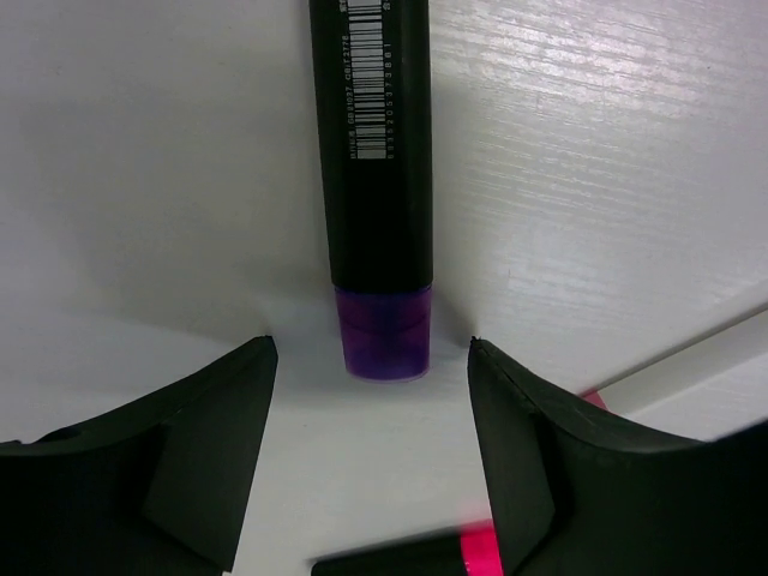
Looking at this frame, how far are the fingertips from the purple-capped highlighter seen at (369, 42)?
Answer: ~8.7 cm
